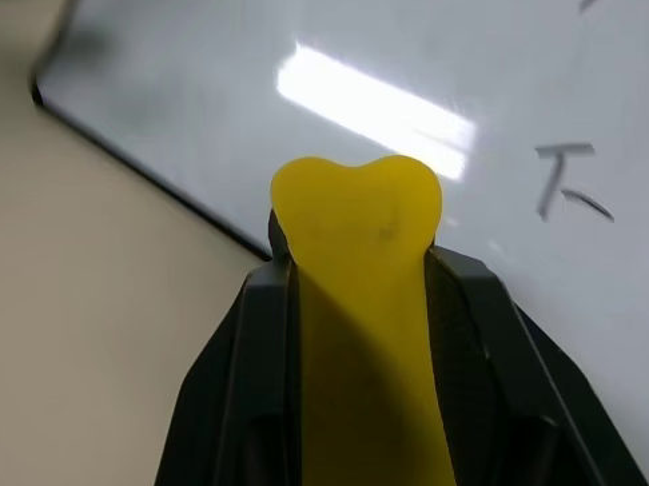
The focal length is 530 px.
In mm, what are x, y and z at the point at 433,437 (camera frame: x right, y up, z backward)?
(19, -33, -92)

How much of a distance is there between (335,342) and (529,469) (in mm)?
39

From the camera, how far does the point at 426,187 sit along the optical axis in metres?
0.103

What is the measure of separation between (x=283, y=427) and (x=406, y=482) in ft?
0.120

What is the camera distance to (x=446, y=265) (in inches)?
3.51

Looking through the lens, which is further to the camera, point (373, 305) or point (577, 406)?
point (373, 305)

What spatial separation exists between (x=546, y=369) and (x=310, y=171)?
5.5cm

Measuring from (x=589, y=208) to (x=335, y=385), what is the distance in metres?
0.095

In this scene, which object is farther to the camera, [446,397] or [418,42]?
[418,42]

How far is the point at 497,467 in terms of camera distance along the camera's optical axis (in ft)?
0.222

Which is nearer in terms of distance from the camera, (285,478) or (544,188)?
(285,478)

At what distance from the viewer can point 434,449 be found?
91mm

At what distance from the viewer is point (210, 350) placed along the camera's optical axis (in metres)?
0.071

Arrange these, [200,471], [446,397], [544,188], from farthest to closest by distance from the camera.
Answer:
[544,188] > [446,397] > [200,471]

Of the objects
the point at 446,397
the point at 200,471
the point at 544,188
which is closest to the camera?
the point at 200,471

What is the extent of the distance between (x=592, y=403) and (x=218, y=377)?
0.152ft

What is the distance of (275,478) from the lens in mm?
65

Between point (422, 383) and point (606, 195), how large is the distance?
88 mm

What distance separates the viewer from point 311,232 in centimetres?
9.8

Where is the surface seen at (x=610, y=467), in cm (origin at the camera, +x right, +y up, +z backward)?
(3.1, -2.5, -5.9)

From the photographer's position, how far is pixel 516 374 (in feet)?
0.218

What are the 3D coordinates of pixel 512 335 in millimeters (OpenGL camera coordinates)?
(25, -12, -71)

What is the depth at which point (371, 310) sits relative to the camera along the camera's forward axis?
0.096m
